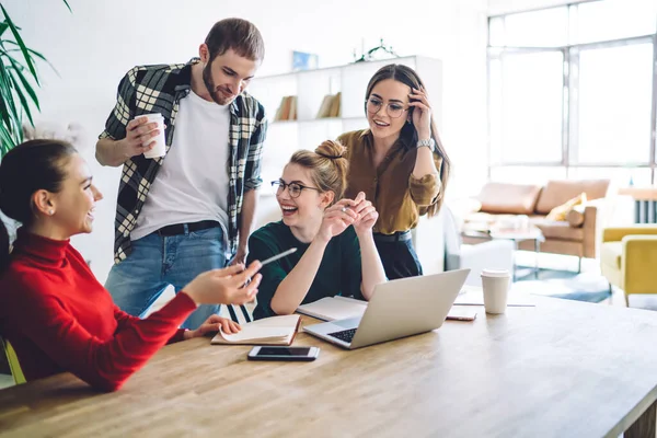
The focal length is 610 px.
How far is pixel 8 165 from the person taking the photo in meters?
1.21

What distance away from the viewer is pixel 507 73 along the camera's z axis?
828cm

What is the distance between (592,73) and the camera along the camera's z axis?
24.9ft

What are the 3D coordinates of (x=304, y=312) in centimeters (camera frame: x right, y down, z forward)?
(-7, 26, 171)

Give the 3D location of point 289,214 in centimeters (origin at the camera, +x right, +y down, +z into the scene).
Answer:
(-12, -2, 191)

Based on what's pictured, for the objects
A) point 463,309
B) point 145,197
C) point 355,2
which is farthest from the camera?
point 355,2

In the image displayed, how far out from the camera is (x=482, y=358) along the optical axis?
4.33 feet

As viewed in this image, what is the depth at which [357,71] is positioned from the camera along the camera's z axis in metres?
4.55

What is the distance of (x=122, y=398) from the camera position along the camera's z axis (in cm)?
112

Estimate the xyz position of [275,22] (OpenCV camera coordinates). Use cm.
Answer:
(-46, -169, 523)

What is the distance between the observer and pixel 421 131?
7.13 feet

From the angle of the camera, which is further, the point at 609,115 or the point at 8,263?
the point at 609,115

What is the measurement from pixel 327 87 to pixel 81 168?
3975 millimetres

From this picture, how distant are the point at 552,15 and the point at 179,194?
719 centimetres

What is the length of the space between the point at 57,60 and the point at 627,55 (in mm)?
6456

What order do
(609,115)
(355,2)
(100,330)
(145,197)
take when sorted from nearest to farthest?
1. (100,330)
2. (145,197)
3. (355,2)
4. (609,115)

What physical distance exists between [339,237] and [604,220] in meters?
5.04

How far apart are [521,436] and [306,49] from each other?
498 cm

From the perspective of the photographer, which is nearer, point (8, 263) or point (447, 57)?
point (8, 263)

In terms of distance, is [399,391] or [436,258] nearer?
[399,391]

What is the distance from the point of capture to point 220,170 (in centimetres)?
215

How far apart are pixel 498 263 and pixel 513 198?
2996mm

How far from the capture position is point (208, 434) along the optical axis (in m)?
0.97
